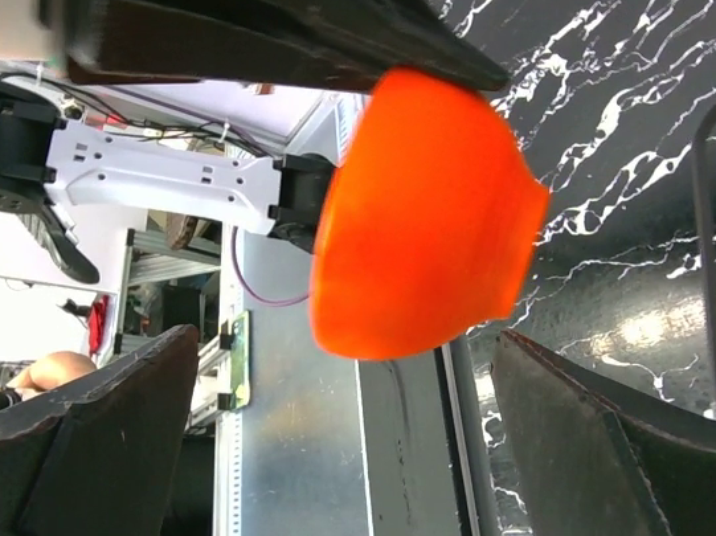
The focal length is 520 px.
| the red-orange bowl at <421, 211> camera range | 14.5 cm |
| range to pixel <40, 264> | 206.6 cm |
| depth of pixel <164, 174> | 45.1 cm |
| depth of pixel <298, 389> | 69.5 cm |
